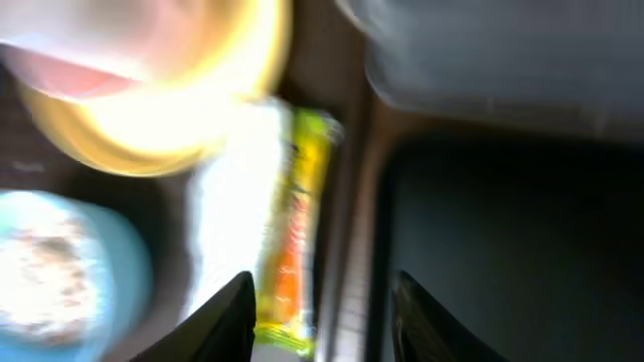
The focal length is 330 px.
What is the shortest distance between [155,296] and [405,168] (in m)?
0.179

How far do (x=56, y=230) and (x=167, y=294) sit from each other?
0.282 ft

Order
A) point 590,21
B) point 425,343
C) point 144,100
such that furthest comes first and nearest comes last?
point 144,100 > point 590,21 > point 425,343

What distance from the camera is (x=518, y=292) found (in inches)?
6.58

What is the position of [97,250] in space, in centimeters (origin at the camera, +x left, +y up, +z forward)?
(12.5, -4.0, 18.2)

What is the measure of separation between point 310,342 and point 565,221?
0.147 metres

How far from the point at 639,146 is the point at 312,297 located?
0.587 ft

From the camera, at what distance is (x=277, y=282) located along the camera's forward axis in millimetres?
177

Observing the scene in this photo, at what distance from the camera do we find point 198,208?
185 mm

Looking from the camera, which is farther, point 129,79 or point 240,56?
point 240,56

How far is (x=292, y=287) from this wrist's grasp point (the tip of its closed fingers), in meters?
0.085

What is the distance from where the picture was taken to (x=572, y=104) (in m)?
0.159

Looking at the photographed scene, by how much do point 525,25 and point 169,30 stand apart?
0.607ft

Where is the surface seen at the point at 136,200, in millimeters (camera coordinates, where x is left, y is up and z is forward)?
(123, -14, 219)

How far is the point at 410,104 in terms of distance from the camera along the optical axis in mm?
180

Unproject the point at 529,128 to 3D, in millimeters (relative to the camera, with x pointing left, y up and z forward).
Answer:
(-109, 27, 168)

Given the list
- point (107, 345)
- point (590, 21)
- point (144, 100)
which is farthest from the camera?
point (144, 100)

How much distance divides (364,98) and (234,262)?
0.118 metres

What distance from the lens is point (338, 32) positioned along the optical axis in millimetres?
192

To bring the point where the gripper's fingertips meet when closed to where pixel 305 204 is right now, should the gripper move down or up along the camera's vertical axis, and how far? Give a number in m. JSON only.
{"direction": "up", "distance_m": 0.022}

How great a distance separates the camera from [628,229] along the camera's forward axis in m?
0.157

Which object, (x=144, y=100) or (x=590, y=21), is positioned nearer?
(x=590, y=21)

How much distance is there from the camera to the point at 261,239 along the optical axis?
0.576ft

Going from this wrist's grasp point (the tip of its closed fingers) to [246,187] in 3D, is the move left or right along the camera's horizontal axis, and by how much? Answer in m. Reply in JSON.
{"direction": "left", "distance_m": 0.039}

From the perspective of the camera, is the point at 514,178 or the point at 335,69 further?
the point at 335,69

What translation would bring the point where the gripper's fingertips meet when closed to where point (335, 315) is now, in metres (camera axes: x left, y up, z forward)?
(-0.010, -0.042, 0.089)

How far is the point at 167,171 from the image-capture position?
19.6cm
